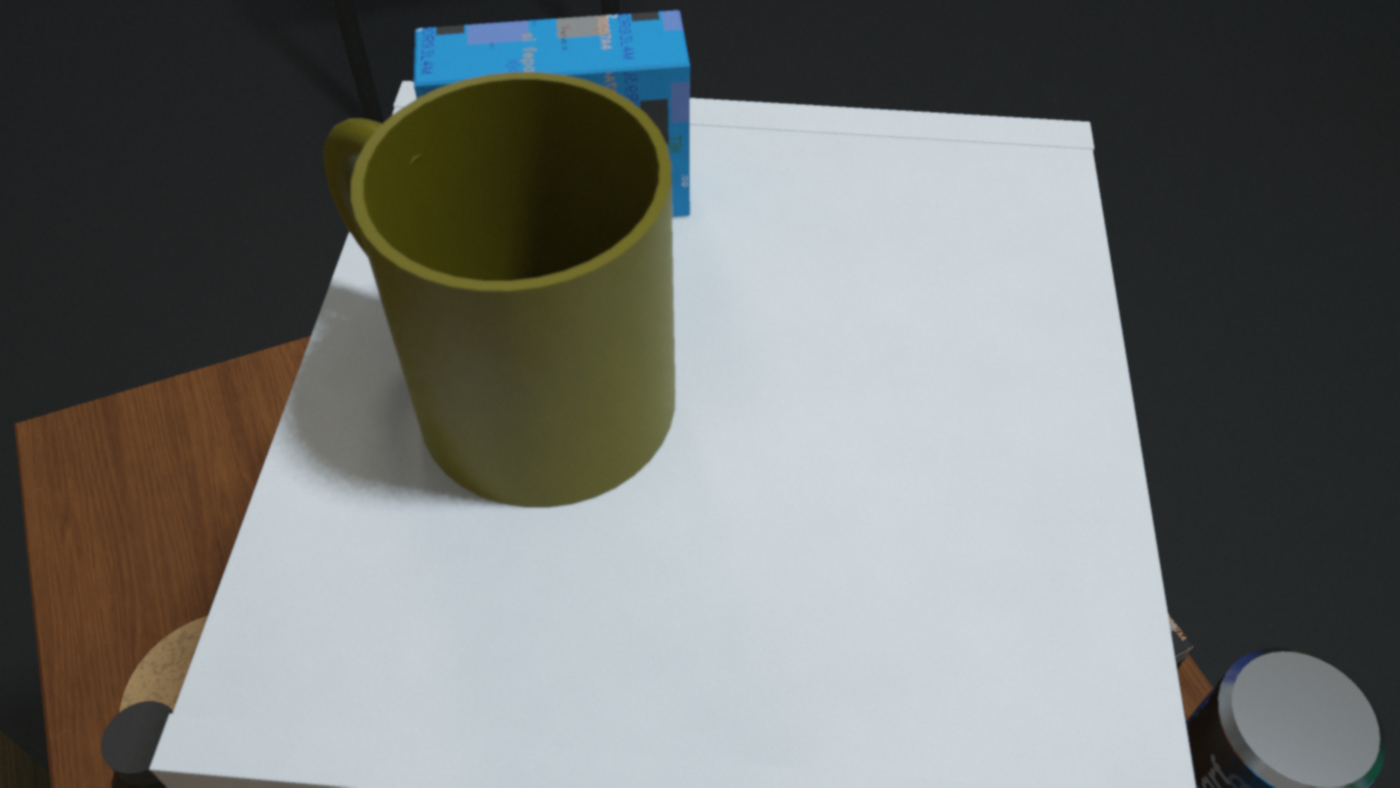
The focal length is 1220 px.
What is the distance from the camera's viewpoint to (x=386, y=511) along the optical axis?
1.147 ft

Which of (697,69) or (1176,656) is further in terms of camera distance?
(697,69)

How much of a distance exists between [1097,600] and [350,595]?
0.672 ft

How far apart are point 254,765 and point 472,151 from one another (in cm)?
17.1

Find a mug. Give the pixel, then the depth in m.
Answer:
[513,209], 0.359 m

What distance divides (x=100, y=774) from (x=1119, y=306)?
141.7 centimetres

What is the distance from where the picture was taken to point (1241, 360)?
1617 millimetres

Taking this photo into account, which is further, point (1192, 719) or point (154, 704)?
point (1192, 719)

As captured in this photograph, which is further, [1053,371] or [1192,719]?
[1192,719]

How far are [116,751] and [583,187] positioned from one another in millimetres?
311

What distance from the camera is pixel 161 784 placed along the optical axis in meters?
0.490

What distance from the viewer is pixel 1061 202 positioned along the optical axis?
42.8 centimetres

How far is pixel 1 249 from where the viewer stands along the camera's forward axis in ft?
5.679

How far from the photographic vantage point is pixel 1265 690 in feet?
1.653

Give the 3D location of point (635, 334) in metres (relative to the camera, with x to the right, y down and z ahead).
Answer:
(-0.016, -0.015, 0.311)

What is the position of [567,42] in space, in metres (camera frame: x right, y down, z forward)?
(-0.041, -0.109, 0.378)

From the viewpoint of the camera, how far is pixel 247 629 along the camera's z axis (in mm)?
327

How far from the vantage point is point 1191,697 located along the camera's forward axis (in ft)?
2.070
